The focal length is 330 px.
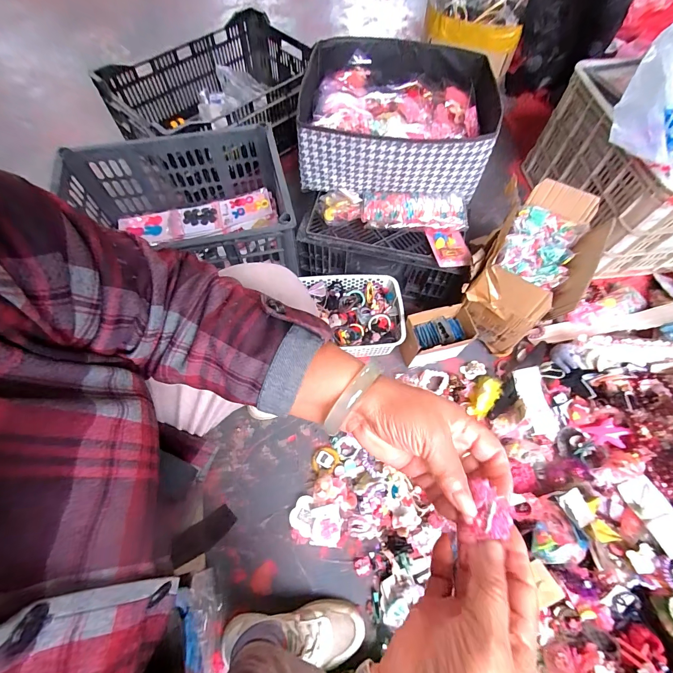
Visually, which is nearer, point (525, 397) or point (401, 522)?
point (401, 522)

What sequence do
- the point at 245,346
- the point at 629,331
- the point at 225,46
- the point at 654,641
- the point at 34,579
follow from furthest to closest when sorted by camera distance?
the point at 225,46, the point at 629,331, the point at 654,641, the point at 245,346, the point at 34,579

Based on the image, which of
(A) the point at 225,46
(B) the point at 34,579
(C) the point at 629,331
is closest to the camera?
(B) the point at 34,579

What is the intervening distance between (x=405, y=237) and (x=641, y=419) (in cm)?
63.2

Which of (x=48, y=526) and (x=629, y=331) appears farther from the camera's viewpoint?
(x=629, y=331)

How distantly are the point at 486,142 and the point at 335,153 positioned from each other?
297mm

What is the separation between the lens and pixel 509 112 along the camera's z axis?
1.361m

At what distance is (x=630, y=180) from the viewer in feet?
2.562

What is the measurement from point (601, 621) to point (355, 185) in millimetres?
999

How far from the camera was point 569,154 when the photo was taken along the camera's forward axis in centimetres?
95.5

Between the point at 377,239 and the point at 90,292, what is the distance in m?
0.665

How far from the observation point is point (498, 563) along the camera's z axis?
0.689 feet

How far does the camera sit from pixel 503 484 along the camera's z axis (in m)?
0.249

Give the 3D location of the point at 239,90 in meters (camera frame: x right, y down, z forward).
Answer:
(-0.342, -0.867, 1.182)

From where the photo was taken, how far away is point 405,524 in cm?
66.5

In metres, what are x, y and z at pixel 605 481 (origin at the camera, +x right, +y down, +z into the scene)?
(0.548, 0.296, 0.681)

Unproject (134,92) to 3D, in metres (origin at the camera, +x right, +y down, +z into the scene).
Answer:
(-0.665, -0.801, 1.101)

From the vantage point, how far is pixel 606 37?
41.35 inches

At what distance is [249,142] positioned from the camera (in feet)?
2.807

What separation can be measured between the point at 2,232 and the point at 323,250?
66.9 cm

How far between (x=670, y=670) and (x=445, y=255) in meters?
0.828

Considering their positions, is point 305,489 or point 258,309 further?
point 305,489

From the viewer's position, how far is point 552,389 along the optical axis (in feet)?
2.594
